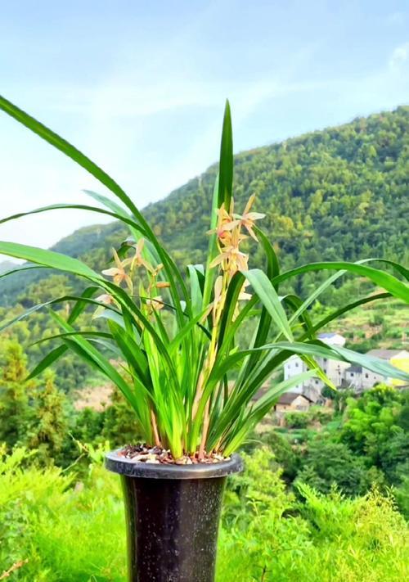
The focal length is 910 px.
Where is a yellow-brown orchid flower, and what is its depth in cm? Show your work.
Position in the image: (249, 218)
Edge pixels: (250, 196), (254, 240)
Size in the image = √((254 - 250)² + (240 - 196)²) = 44 px
Physical size ≈ 5.1 cm
Distance = focal length · physical size / size in the image = 910 · 5.1 / 44 = 105.5 cm
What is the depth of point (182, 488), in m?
1.040
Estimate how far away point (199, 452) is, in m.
1.081
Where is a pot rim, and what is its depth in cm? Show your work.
Position in the image: (172, 470)
Edge pixels: (105, 465), (242, 470)
Size in the image = √((242 - 105)² + (470 - 465)²) = 137 px
Physical size ≈ 15.7 cm
Distance = focal length · physical size / size in the image = 910 · 15.7 / 137 = 104.3 cm
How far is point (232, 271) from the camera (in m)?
1.050
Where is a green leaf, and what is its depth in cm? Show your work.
Position in the image: (226, 161)
Edge pixels: (226, 209), (227, 101)
Size in the image = √((227 - 226)² + (209 - 101)²) = 108 px
Physical size ≈ 12.6 cm
Distance = focal length · physical size / size in the image = 910 · 12.6 / 108 = 106.2 cm
